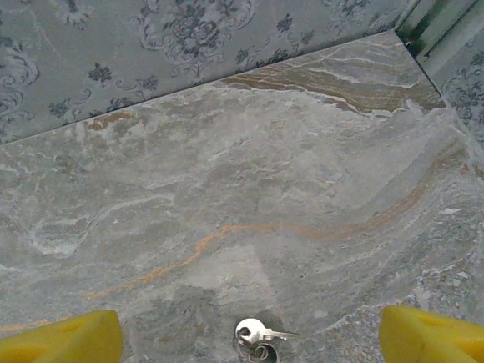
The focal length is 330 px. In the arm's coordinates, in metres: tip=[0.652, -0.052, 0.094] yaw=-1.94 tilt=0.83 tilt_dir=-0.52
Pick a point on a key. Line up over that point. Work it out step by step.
Key: pixel (250, 330)
Where the gripper would land: (228, 326)
Error right in the image ≈ 0.011 m
Error up in the image ≈ -0.002 m
Image right, in the arm's axes = (cos(yaw), sin(yaw)) = (cos(-1.94), sin(-1.94)) = (-0.361, -0.933)
Image up, in the arm's axes = (-sin(yaw), cos(yaw)) = (0.933, -0.361)
Move = error right × image right + error up × image up = 0.011 × (-0.361, -0.933) + (-0.002) × (0.933, -0.361) = (-0.006, -0.010) m
New position = tip + move = (0.652, -0.052) + (-0.006, -0.010) = (0.646, -0.062) m
Length of the move = √((-0.006)² + (-0.010)²) = 0.012 m
Lined up before the move (within 0.02 m)? 0.012 < 0.02, so yes
